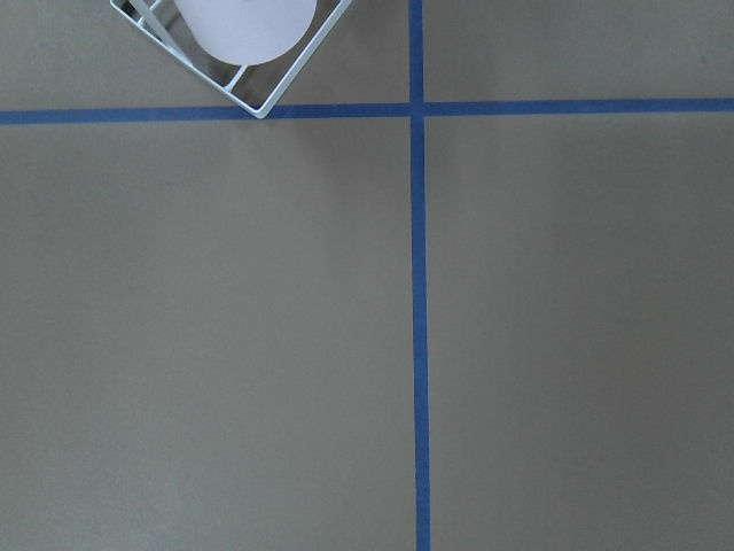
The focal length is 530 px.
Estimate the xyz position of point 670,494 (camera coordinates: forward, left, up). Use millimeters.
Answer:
(374, -213, -152)

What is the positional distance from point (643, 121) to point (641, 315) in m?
0.14

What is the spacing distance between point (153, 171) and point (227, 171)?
0.175ft

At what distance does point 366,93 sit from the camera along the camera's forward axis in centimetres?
37.9

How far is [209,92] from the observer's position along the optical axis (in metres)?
0.38

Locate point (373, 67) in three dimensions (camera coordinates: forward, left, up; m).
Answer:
(0.380, -0.004, 0.150)

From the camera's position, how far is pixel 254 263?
37.9cm

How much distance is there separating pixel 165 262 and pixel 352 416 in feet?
0.56

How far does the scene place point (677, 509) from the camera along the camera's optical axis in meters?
0.37

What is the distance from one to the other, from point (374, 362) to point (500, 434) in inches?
4.03

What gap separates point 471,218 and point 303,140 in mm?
132

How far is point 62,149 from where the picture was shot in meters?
0.38

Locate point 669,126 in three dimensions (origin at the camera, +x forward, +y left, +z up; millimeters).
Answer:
(376, -213, 107)

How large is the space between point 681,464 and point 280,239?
325mm

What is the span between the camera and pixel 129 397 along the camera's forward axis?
37.9cm

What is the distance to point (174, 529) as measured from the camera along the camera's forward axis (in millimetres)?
378

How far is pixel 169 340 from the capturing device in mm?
379

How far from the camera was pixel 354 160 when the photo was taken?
379 mm
